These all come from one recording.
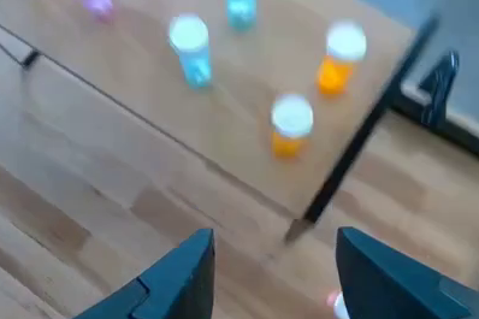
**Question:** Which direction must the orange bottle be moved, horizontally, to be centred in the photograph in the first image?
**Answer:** Left.

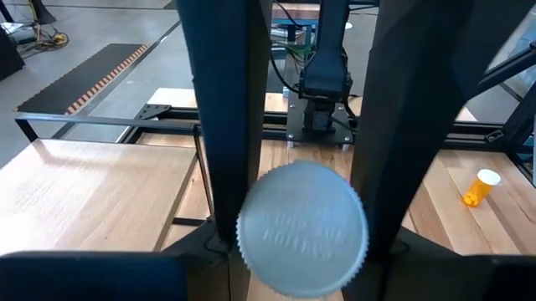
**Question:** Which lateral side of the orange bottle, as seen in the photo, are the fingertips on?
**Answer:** Left.

